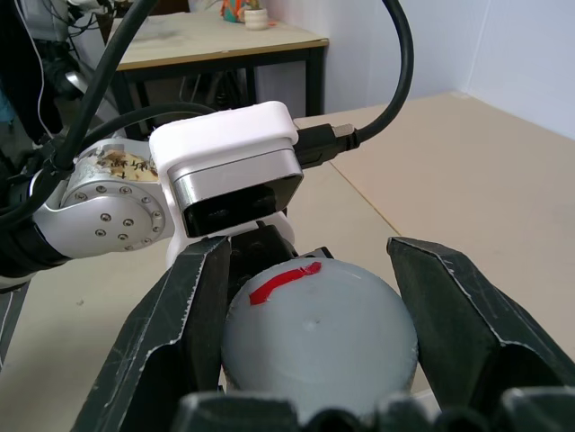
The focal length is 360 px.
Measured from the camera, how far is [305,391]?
0.071 metres

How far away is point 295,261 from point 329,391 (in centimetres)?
3.6

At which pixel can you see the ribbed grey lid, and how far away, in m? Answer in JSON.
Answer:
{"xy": [318, 338], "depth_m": 0.079}

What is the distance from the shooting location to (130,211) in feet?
0.666

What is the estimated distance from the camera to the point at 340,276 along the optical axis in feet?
0.302

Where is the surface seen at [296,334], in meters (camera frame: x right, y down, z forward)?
(0.003, 0.027, 0.080)

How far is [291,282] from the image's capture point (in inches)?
3.61

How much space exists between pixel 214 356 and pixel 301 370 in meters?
0.019

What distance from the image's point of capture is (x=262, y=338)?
0.264 ft

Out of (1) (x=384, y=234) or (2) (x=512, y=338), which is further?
(1) (x=384, y=234)

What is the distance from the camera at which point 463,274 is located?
6.9cm

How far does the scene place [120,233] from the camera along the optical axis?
0.209m

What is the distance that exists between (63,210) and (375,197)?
0.336 meters

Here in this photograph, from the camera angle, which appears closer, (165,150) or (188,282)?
(188,282)

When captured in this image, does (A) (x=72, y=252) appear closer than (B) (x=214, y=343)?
No

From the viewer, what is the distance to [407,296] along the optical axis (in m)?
0.090

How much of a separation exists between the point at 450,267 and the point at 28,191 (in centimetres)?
21.2

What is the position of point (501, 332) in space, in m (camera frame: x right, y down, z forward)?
(0.037, 0.020, 0.059)
